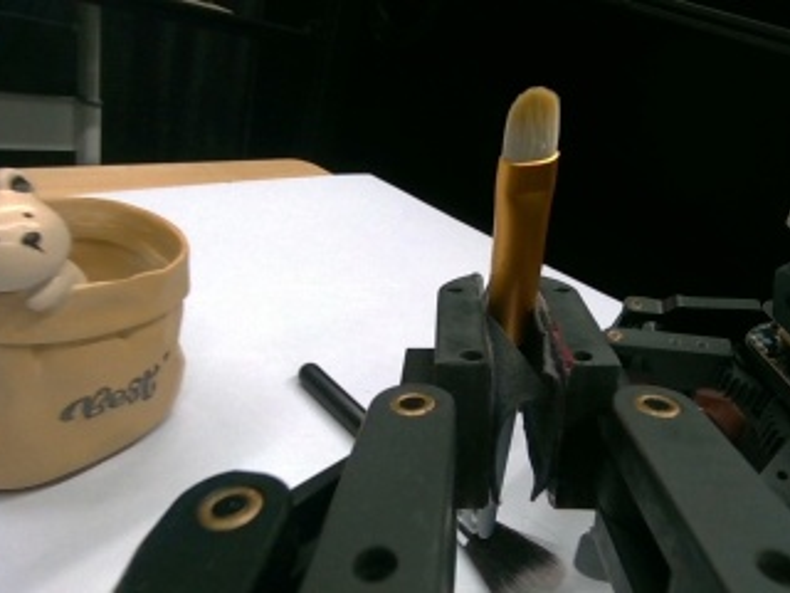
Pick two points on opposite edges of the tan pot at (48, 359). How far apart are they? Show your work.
Physical span: about 10.2 cm
Edge pixels: (58, 198), (58, 478)
Span in the image = 478 - 198 = 280 px
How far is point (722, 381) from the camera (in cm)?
19.6
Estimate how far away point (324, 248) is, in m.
0.417
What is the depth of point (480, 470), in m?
0.080
